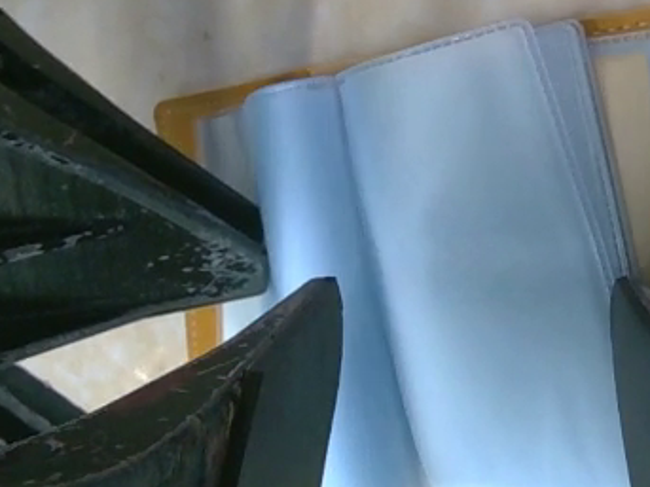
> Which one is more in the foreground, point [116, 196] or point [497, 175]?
point [497, 175]
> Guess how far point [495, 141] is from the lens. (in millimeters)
152 millimeters
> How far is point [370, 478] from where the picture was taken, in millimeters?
178 millimeters
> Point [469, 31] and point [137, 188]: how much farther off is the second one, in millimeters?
24 millimeters
